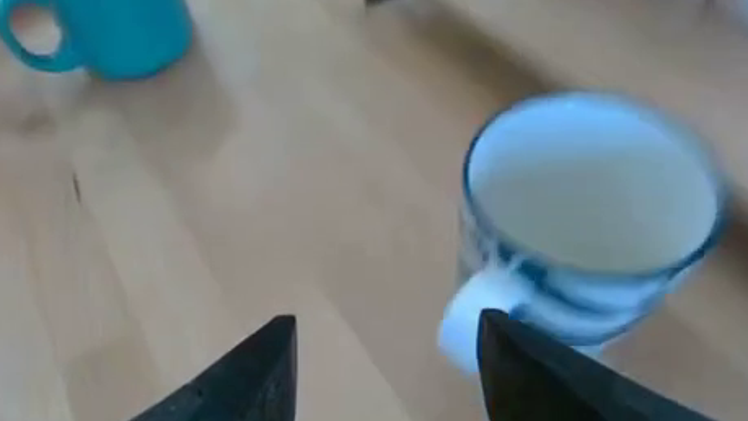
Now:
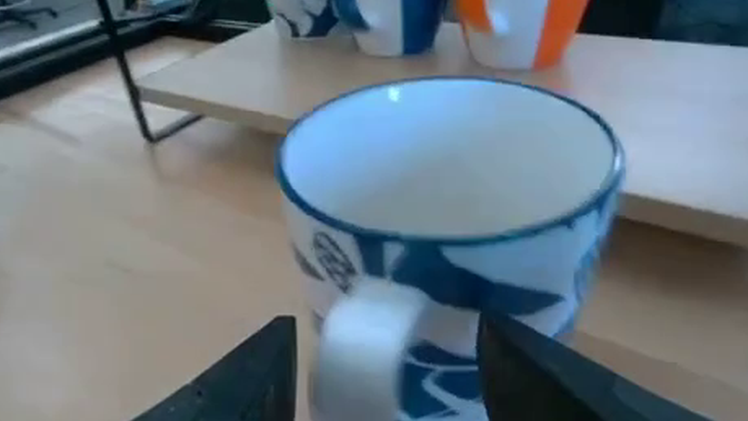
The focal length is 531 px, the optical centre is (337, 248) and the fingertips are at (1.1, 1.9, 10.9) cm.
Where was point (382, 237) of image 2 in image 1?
[512, 252]
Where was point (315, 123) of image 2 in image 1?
[506, 121]
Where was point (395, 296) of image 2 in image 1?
[510, 281]
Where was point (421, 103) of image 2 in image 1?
[587, 122]
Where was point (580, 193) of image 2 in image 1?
[671, 258]
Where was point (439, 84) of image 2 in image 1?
[606, 108]
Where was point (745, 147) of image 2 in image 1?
out of view
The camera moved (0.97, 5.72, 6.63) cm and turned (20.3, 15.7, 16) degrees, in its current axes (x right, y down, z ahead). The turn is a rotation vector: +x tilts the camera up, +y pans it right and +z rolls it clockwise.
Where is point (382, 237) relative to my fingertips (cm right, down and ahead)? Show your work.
Match in image 1: (512, 252)
Lens distortion: small
Corrected for the turn = (512, 252) rotated by (-20.3, -15.7, -16) degrees = (387, 412)
Shift in y = 412 - 237 = 175 px
Pixels from centre = 412 - 248 = 164 px
Depth = (focal length * move down - pixels from centre * move ahead) / shift = (531 * 5.72 - 164 * 6.63) / 175 = (3037.32 - 1087.32) / 175 = 1950 / 175 = 11.1 cm
Right of the camera = (x - centre x) * depth / focal length = (382 - 337) * 11.1 / 531 = 0.9 cm
Down from the camera = (y - centre y) * depth / focal length = (237 - 248) * 11.1 / 531 = -0.2 cm
Offset = (right, down, depth) - fingertips = (0.9, -0.2, 11.1) - (1.1, 1.9, 10.9) = (-0.2, -2.1, 0.2) cm
Between the fingers? no
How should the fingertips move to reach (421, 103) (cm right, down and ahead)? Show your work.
Match in image 1: (587, 122)
Lens distortion: small
Corrected for the turn = (587, 122) rotated by (-20.3, -15.7, -16) degrees = (407, 276)
Shift in y = 276 - 103 = 173 px
Pixels from centre = 276 - 248 = 28 px
Depth = (focal length * move down - pixels from centre * move ahead) / shift = (531 * 5.72 - 28 * 6.63) / 173 = (3037.32 - 185.64) / 173 = 2851.68 / 173 = 16.5 cm
Right of the camera = (x - centre x) * depth / focal length = (421 - 337) * 16.5 / 531 = 2.6 cm
Down from the camera = (y - centre y) * depth / focal length = (103 - 248) * 16.5 / 531 = -4.5 cm
Offset = (right, down, depth) - fingertips = (2.6, -4.5, 16.5) - (1.1, 1.9, 10.9) = (1.5, -6.4, 5.6) cm
Between the fingers? no
